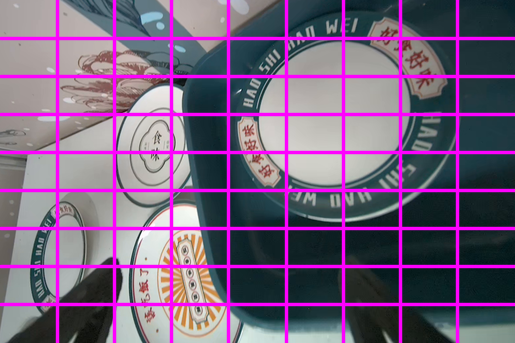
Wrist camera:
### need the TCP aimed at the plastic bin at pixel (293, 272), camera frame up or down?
Down.

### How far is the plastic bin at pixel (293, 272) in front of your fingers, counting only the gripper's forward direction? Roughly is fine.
8 centimeters.

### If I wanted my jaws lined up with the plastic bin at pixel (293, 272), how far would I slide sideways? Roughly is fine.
Right 6 centimeters.

